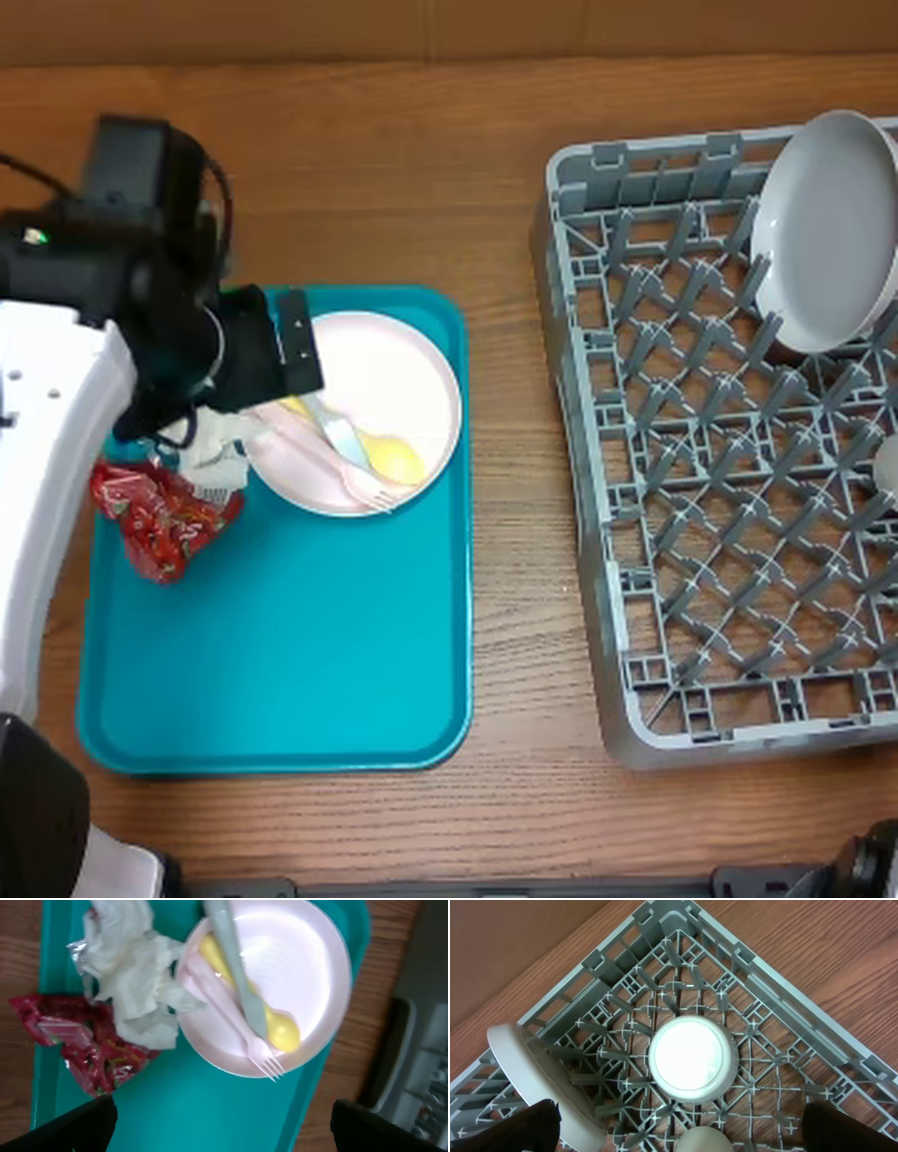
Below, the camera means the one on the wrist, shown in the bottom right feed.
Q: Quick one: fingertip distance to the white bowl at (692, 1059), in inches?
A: About 8.1 inches
